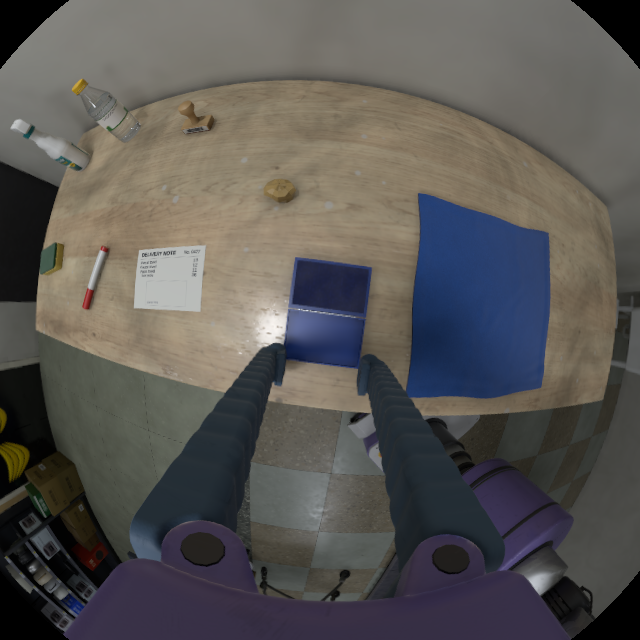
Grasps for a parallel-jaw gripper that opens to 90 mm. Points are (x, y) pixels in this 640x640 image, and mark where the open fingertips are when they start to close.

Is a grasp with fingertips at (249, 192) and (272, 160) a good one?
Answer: No

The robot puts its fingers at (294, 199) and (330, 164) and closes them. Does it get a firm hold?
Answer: No

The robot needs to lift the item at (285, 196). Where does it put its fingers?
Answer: [[275, 216], [293, 174]]

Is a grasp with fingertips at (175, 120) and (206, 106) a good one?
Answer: Yes

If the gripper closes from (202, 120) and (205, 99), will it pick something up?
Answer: No

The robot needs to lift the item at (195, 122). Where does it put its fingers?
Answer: [[179, 117], [200, 113]]

